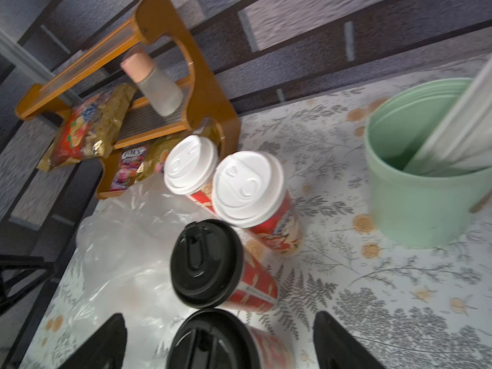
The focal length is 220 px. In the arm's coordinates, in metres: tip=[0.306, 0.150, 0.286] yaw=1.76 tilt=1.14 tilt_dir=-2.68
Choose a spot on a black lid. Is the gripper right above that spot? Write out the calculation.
Black lid: at (212, 365)
Spot straight below the gripper: (327, 351)
Gap right in the image ≈ 0.012 m, ignoring height (the point only appears left of the landing spot because of the viewpoint)
Gap up in the image ≈ -0.013 m
Image right, in the arm's axes = (cos(yaw), sin(yaw)) = (cos(1.76), sin(1.76)) = (-0.188, 0.982)
Image up, in the arm's axes = (-sin(yaw), cos(yaw)) = (-0.982, -0.188)
Move = gap right · image right + gap up · image up = 0.012 · (-0.188, 0.982) + (-0.013) · (-0.982, -0.188) = (0.011, 0.014) m
Goal = tip + move = (0.306, 0.150) + (0.011, 0.014) = (0.317, 0.164) m
Distance to move = √(0.011² + 0.014²) = 0.018 m
Lined up (within 0.02 m)? 0.018 < 0.02, so yes
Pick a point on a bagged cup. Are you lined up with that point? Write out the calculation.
Bagged cup: at (192, 158)
Spot straight below the gripper: (327, 351)
Gap right in the image ≈ -0.094 m
Gap up in the image ≈ 0.208 m
Image right, in the arm's axes = (cos(yaw), sin(yaw)) = (cos(1.76), sin(1.76)) = (-0.188, 0.982)
Image up, in the arm's axes = (-sin(yaw), cos(yaw)) = (-0.982, -0.188)
Move = gap right · image right + gap up · image up = -0.094 · (-0.188, 0.982) + 0.208 · (-0.982, -0.188) = (-0.187, -0.131) m
Goal = tip + move = (0.306, 0.150) + (-0.187, -0.131) = (0.119, 0.019) m
Distance to move = √((-0.187)² + (-0.131)²) = 0.228 m
Lined up (within 0.02 m)? 0.228 ≥ 0.02, so no
